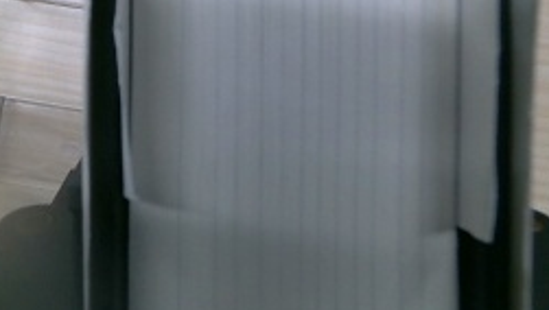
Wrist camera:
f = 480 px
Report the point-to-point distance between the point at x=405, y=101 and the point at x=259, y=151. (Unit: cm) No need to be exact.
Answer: 2 centimetres
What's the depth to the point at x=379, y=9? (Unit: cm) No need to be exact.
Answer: 6 centimetres
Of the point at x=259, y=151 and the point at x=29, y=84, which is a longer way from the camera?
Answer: the point at x=29, y=84
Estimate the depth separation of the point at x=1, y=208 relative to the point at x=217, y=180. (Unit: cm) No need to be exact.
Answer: 18 centimetres
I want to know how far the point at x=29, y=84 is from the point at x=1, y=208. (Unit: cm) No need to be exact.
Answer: 7 centimetres
